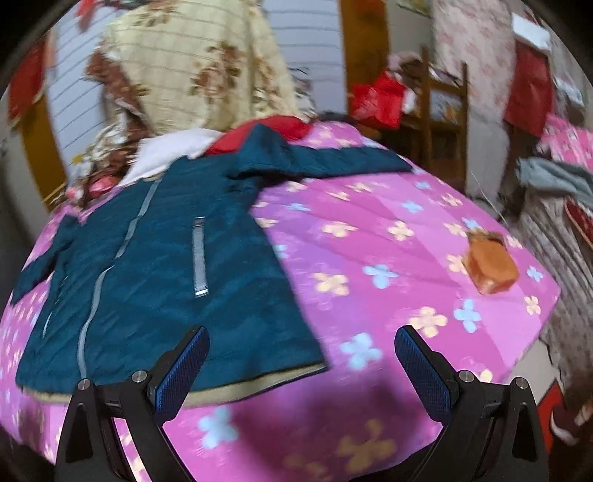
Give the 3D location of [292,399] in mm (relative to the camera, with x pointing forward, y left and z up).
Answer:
(170, 5, -116)

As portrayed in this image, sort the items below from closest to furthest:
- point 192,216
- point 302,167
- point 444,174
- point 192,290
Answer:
1. point 192,290
2. point 192,216
3. point 302,167
4. point 444,174

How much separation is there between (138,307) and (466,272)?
0.417m

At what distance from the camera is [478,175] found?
105.3 cm

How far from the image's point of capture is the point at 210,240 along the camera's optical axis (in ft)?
0.980

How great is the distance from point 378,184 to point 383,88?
0.895 meters

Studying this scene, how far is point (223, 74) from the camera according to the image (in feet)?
2.391

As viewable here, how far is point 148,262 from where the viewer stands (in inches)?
10.56

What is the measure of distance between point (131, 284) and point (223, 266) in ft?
0.440

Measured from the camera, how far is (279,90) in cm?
78.4

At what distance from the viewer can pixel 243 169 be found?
40.4cm

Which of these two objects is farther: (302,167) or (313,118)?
(313,118)

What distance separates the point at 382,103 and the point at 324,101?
365 mm

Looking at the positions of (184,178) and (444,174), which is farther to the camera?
(444,174)

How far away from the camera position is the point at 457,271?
25.1 centimetres

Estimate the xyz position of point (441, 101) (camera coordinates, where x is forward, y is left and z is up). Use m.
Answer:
(0.774, -0.728, 0.826)

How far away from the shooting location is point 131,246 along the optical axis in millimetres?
308
